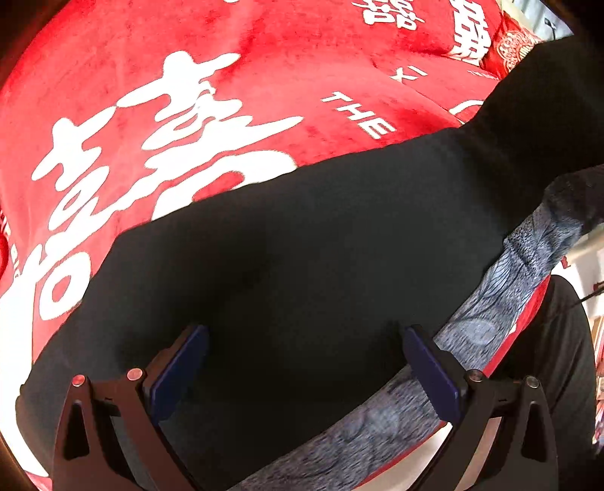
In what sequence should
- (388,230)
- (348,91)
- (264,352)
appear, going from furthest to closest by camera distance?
(348,91) → (388,230) → (264,352)

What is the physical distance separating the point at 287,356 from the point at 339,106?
0.803 ft

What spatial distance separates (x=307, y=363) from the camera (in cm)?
10.3

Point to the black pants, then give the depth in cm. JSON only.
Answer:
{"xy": [321, 245], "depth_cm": 12.4}

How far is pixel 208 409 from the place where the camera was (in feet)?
0.298

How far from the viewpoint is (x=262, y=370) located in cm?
10.1

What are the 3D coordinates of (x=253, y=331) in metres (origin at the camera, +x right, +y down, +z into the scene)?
(-0.024, 0.036, 0.108)

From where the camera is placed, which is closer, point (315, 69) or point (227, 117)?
point (227, 117)

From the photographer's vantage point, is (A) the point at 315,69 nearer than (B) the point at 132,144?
No

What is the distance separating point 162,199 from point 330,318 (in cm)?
15.8

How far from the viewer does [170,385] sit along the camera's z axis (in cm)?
6.4

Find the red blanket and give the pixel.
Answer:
(234, 56)

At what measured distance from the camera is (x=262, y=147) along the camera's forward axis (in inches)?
7.18

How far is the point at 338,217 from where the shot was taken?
0.425 feet

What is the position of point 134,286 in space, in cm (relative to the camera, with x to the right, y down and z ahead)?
(-9.6, 1.7, 10.6)

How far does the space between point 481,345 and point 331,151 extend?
185 millimetres

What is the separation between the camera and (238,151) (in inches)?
7.12

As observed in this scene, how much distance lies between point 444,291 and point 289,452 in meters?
0.124

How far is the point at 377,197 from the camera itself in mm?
137
